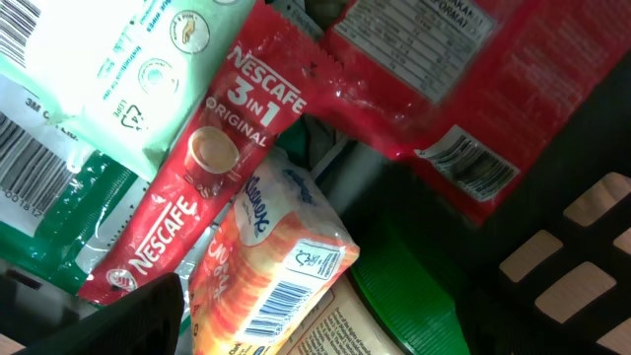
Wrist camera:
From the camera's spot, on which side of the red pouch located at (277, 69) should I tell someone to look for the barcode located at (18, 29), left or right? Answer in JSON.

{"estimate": "left"}

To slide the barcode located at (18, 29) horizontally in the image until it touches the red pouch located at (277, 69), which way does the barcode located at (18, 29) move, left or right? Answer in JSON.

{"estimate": "right"}

